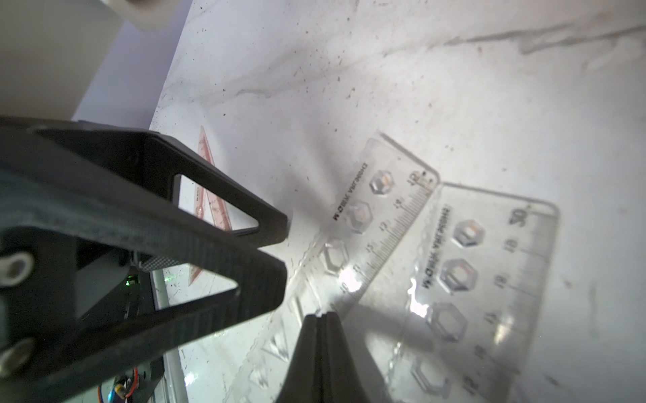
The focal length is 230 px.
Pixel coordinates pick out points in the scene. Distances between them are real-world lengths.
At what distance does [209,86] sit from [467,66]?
0.22 m

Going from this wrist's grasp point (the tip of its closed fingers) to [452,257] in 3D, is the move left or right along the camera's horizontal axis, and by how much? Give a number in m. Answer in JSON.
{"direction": "right", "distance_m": 0.044}

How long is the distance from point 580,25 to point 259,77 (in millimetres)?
160

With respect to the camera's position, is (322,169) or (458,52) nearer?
(458,52)

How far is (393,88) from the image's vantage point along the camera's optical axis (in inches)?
3.81

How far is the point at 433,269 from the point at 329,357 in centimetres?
4.4

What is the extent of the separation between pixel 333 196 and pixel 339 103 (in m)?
0.04

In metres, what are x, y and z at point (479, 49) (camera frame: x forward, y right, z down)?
(0.078, 0.056, -0.048)

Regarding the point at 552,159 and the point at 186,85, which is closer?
the point at 552,159

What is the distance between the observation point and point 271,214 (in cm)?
12.0

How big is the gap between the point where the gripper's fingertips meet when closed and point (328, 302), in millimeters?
11

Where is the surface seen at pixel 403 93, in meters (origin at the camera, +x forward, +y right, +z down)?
(0.094, 0.035, -0.040)

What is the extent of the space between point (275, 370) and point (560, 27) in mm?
169

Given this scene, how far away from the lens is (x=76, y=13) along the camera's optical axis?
0.236 ft

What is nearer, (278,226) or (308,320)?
(308,320)

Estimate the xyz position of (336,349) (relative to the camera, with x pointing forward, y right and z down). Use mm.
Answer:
(74, 6, 46)

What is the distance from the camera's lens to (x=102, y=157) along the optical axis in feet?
0.28

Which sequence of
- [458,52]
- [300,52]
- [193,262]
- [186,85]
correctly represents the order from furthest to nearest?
1. [186,85]
2. [300,52]
3. [458,52]
4. [193,262]

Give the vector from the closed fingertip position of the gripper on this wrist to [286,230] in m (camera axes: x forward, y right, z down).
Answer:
(0.029, -0.019, -0.033)

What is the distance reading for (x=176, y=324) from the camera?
0.07 m

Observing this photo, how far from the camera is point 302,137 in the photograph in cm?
12.9

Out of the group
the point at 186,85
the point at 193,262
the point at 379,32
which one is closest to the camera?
the point at 193,262

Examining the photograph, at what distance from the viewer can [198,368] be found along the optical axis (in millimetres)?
167

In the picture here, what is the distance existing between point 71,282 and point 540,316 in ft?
0.42

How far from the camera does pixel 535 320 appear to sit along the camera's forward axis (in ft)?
0.20

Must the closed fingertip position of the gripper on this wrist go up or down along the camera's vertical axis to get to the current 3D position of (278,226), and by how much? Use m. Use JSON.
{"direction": "up", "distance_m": 0.035}

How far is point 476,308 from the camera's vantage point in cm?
7.0
